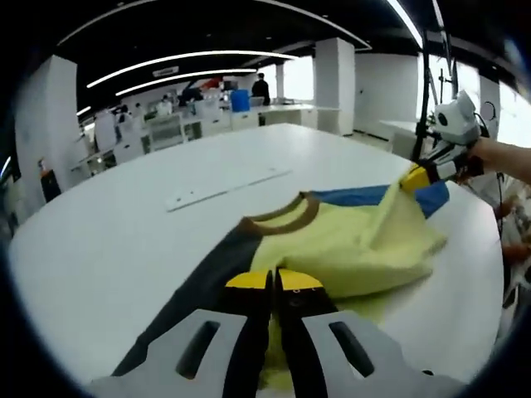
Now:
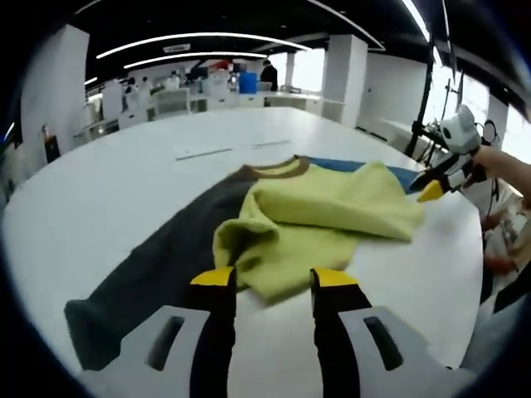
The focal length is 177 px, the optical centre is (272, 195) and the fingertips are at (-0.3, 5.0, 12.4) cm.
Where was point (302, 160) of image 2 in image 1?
[309, 199]
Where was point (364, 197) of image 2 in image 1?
[384, 240]
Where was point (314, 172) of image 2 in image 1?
[324, 216]
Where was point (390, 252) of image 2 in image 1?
[414, 298]
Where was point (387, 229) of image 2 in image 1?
[411, 274]
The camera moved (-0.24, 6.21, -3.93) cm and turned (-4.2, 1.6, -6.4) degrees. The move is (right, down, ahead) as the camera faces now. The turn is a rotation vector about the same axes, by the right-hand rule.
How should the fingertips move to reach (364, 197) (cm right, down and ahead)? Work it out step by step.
In image 1: (384, 240)
Lens distortion: too large to triangulate
Estimated depth ≈ 26.3 cm
Right of the camera ≈ 15.1 cm
Down from the camera ≈ 0.3 cm
Offset = (right, down, depth) - fingertips = (15.1, 0.3, 26.3) - (-0.3, 5.0, 12.4) = (15.4, -4.7, 13.9) cm
Would closing now pinch that exact spot? no
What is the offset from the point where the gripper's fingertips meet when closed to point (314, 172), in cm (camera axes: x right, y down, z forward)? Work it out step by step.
In image 1: (324, 216)
Lens distortion: small
Corrected for the turn = (324, 216) rotated by (4.2, -1.6, 6.4) degrees = (316, 208)
Disparity in y = 208 - 172 = 36 px
Pixels from centre = 208 - 195 = 13 px
Depth = (focal length × move down - pixels from centre × move ahead) / disparity = (177 × 6.21 - 13 × (-3.93)) / 36 = (1099.17 - (-51.09)) / 36 = 1150.26 / 36 = 32.0 cm
Right of the camera ≈ 7.6 cm
Down from the camera ≈ -4.3 cm
Offset = (right, down, depth) - fingertips = (7.6, -4.3, 32.0) - (-0.3, 5.0, 12.4) = (7.9, -9.3, 19.6) cm
Would closing now pinch that exact spot? no
